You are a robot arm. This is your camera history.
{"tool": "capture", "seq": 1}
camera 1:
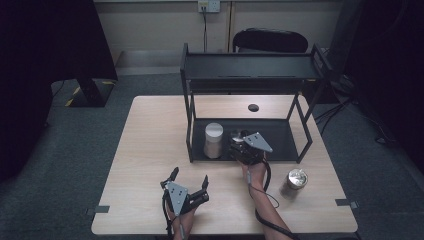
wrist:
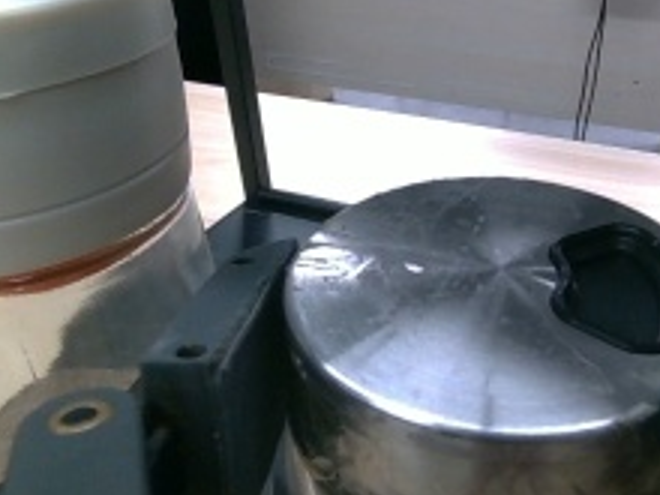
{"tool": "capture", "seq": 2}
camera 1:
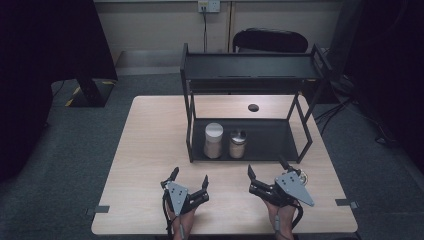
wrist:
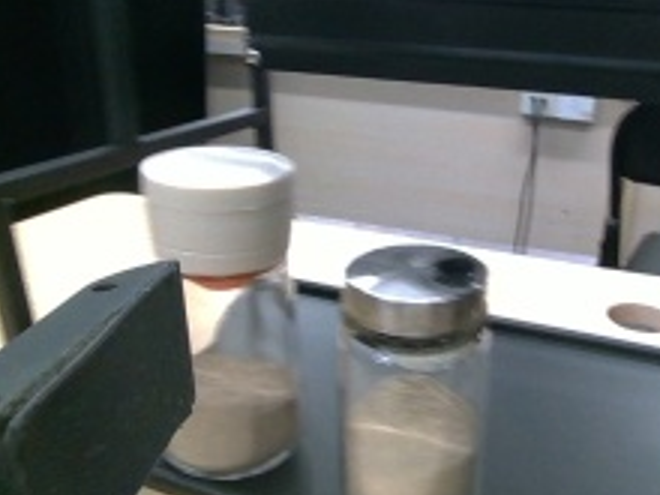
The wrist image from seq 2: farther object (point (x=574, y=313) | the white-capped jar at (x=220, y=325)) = point (x=574, y=313)
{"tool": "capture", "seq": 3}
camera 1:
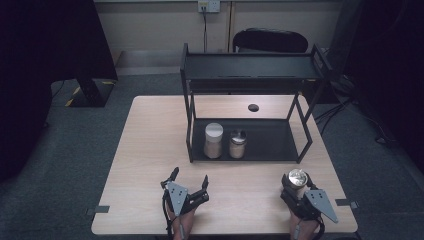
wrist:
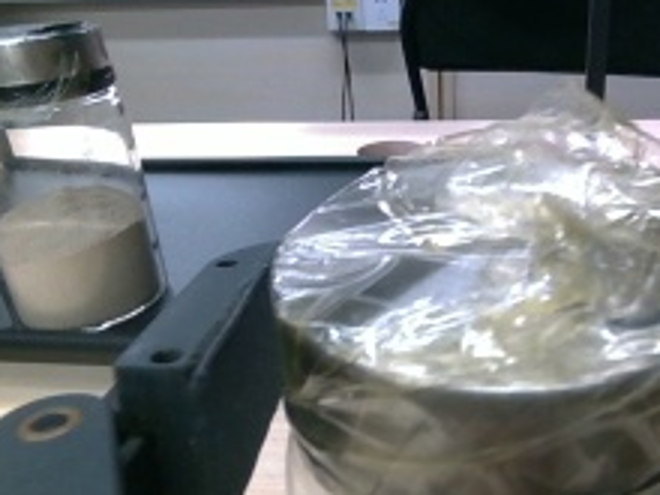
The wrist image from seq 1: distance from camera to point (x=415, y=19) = 159.2 cm
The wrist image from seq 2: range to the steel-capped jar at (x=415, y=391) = 22.9 cm
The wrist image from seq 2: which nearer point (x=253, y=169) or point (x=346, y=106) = point (x=253, y=169)
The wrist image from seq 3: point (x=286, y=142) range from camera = 53.8 cm
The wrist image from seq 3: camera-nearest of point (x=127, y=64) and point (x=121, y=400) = point (x=121, y=400)
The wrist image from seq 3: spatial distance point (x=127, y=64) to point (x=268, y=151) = 143.1 cm
